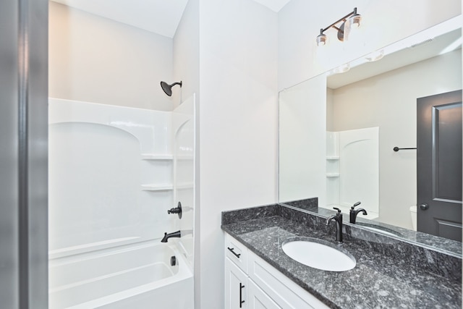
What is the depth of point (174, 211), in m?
1.89
